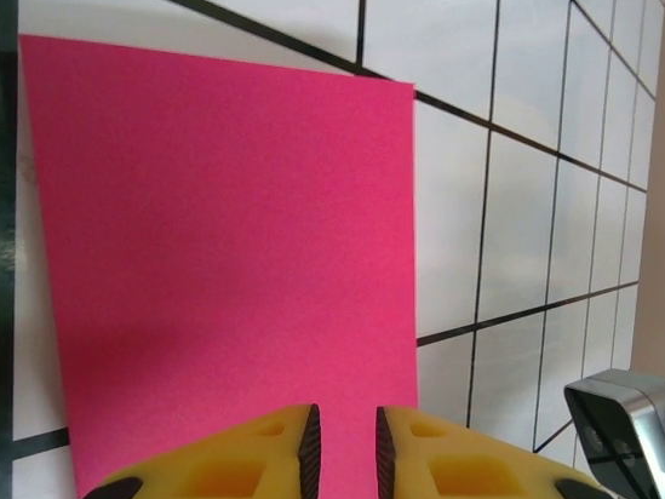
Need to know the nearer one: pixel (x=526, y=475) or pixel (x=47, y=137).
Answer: pixel (x=526, y=475)
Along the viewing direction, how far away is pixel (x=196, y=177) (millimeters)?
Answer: 113
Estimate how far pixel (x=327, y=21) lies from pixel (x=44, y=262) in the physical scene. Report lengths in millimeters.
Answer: 106
